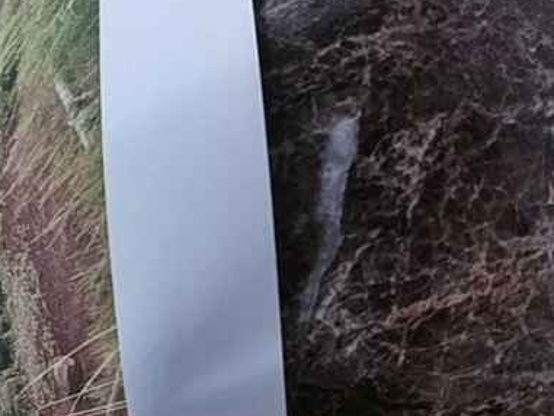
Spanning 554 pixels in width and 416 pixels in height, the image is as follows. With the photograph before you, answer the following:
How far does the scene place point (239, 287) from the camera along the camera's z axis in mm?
101

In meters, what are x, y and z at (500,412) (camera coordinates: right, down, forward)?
(0.046, 0.040, 0.087)

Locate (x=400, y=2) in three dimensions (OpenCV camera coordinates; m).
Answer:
(0.026, -0.042, 0.095)

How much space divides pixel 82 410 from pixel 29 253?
0.04m

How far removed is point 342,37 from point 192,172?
4.2 centimetres

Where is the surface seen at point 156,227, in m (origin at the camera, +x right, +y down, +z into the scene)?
(-0.026, 0.004, 0.106)

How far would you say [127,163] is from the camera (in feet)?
0.35

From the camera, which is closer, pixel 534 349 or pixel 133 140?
pixel 534 349

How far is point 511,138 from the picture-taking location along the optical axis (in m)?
0.09

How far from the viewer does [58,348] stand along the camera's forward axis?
4.42 inches

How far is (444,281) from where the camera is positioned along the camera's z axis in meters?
0.09

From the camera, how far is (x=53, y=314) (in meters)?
0.11

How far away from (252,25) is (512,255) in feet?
0.23

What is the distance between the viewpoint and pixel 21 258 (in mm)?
116

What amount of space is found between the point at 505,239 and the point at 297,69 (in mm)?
53

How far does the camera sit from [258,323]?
0.10 metres

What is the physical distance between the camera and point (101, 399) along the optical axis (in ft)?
0.35

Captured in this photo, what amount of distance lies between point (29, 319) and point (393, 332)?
8.9 cm

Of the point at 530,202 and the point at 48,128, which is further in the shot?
the point at 48,128

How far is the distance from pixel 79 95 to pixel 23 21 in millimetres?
33
